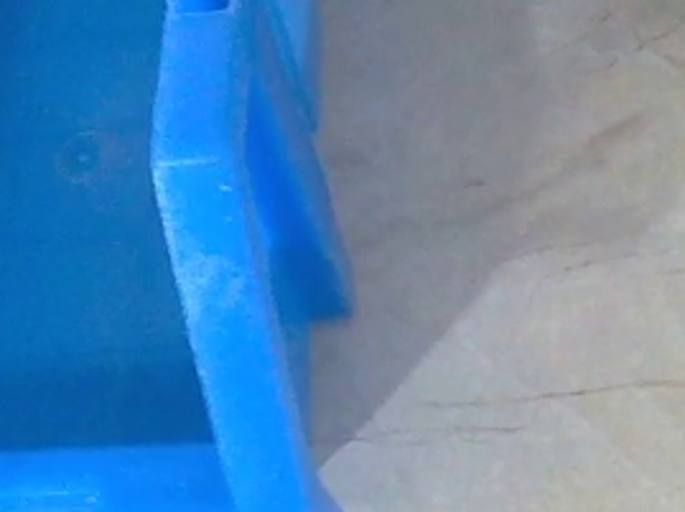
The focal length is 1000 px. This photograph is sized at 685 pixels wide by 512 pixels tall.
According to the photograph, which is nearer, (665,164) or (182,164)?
(182,164)

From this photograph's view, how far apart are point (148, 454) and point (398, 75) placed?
0.135m

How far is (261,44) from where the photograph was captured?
156 mm

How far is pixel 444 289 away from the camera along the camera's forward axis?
23.9 centimetres

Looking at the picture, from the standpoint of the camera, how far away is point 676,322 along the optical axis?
226mm

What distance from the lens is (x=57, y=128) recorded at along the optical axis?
28.0cm

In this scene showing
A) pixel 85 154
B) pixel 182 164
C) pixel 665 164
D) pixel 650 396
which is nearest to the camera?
pixel 182 164

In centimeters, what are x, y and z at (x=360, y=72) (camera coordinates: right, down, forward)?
(0.5, -5.0, 27.2)

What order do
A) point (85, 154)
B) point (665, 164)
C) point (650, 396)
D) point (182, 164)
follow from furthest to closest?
point (85, 154)
point (665, 164)
point (650, 396)
point (182, 164)

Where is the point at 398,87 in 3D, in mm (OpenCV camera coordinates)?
(15, -45, 268)

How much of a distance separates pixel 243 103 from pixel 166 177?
17mm

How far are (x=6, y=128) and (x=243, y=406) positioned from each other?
0.527ft

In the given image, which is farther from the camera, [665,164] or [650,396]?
[665,164]

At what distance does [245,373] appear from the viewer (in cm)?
15.4

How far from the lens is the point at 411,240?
0.247m

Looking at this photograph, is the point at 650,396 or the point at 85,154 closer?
the point at 650,396

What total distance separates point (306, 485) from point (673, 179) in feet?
0.410

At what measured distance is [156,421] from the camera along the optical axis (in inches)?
9.23

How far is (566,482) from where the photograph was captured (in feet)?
0.704

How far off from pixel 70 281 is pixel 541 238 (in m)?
0.119

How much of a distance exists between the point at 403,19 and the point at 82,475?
6.23 inches

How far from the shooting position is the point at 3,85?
29.0 cm

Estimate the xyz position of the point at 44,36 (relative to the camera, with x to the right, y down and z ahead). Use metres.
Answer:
(-0.089, -0.066, 0.296)
